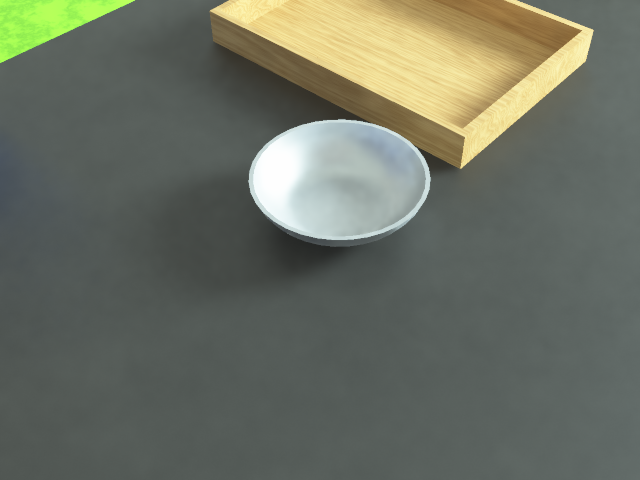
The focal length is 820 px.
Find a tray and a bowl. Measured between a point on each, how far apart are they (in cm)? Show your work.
Tray: at (413, 61), depth ≈ 67.3 cm
Bowl: at (339, 182), depth ≈ 56.8 cm
Offset across the image ≈ 12.4 cm
Depth offset = 67.3 − 56.8 = 10.5 cm
Distance = √(offset across the image² + depth offset²) = √(12.4² + 10.5²) = 16.2 cm
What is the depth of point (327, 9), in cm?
73.2
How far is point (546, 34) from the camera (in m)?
0.679
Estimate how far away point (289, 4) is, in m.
0.739
